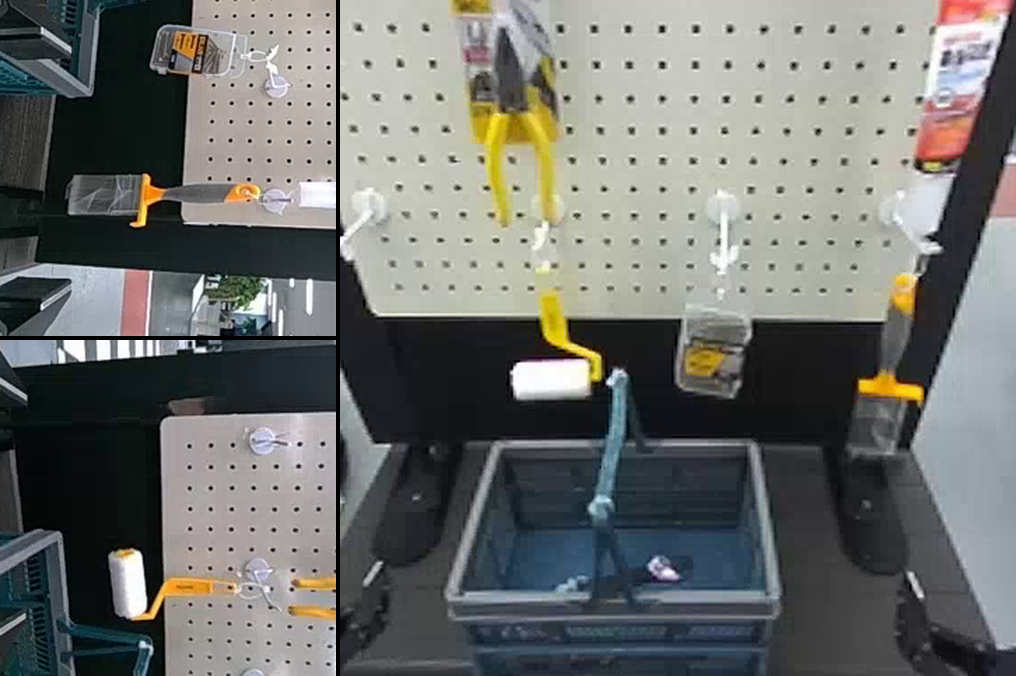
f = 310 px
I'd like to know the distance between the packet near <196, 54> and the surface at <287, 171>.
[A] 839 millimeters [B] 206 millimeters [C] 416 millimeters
B
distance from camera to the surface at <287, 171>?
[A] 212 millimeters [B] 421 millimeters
B
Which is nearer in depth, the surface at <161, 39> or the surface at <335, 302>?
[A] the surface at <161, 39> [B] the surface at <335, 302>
A
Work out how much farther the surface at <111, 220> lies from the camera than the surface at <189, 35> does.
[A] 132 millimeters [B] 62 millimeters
A
